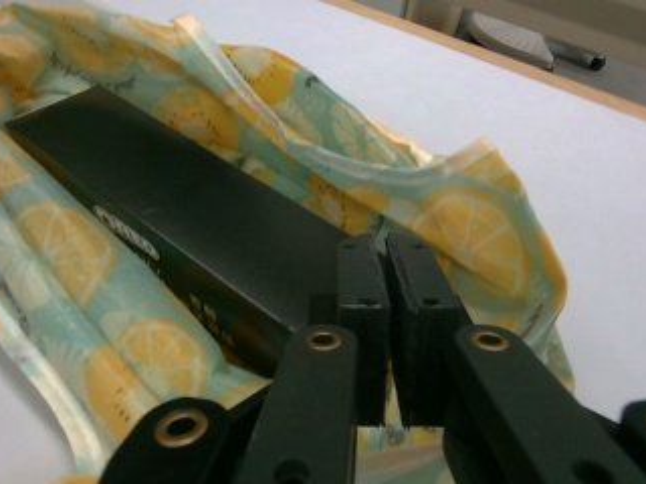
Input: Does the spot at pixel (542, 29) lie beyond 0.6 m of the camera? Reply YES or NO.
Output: YES.
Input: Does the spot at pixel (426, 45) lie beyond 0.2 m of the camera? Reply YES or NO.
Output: YES.
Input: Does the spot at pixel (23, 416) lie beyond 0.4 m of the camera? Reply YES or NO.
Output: NO.
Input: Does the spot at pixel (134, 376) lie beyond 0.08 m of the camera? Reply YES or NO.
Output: YES.
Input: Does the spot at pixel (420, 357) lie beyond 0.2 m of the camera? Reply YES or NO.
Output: NO.
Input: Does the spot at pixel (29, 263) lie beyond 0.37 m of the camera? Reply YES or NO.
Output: NO.
